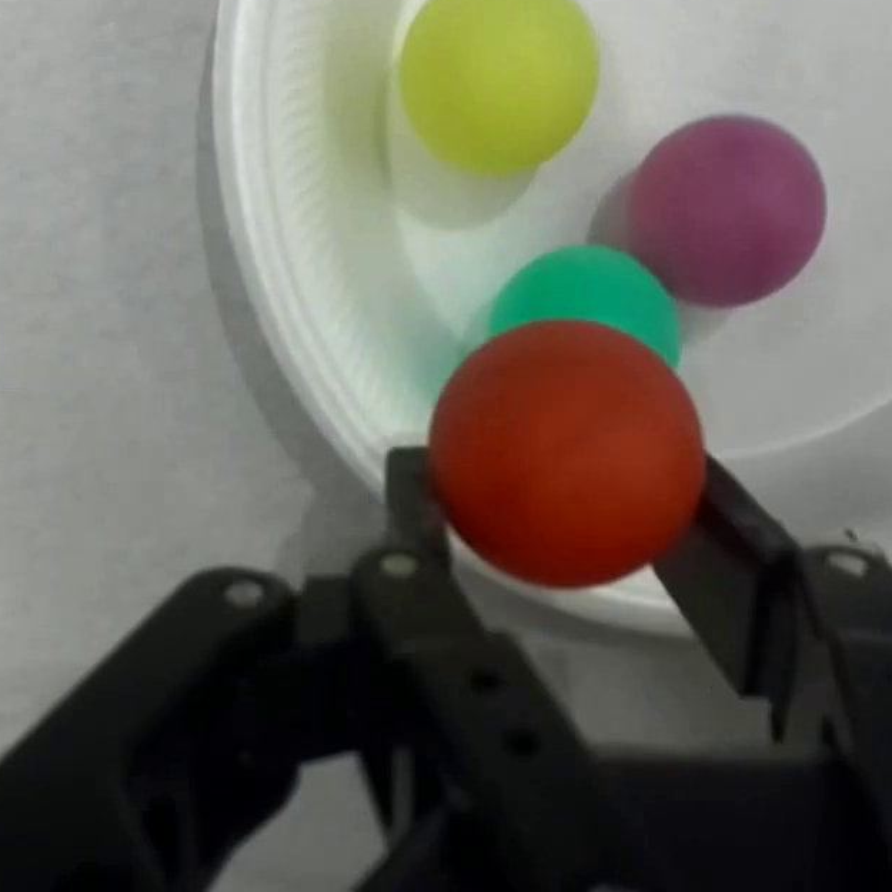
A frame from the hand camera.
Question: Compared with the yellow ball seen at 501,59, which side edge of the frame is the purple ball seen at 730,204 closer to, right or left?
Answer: Right.

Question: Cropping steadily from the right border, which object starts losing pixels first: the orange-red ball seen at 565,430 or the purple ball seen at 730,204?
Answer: The purple ball.

